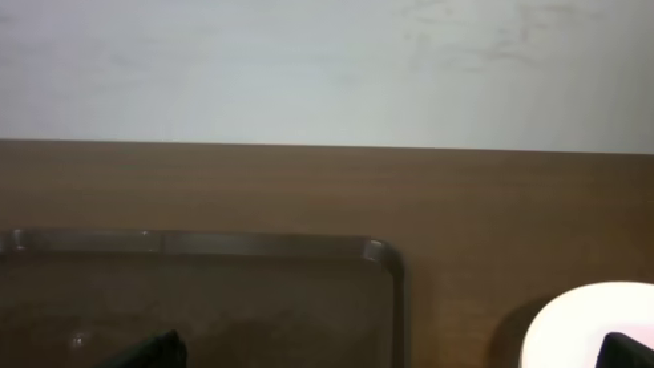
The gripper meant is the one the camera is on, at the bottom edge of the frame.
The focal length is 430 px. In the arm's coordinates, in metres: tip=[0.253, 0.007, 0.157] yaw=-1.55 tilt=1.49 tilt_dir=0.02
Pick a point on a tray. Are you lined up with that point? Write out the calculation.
Tray: pixel (231, 315)
Spot straight below the gripper: below the picture
Gap right in the picture ≈ -0.123 m
Gap up in the picture ≈ 0.180 m
Picture right, in the arm's axes = (cos(yaw), sin(yaw)) = (cos(-1.55), sin(-1.55)) = (0.021, -1.000)
Picture up, in the arm's axes = (-sin(yaw), cos(yaw)) = (1.000, 0.021)
Move = gap right * picture right + gap up * picture up = -0.123 * (0.021, -1.000) + 0.180 * (1.000, 0.021) = (0.177, 0.127) m
New position = tip + move = (0.253, 0.007) + (0.177, 0.127) = (0.430, 0.134) m
Distance to move = sqrt(0.177^2 + 0.127^2) = 0.218 m
Lined up (within 0.02 m)? 0.218 >= 0.02, so no
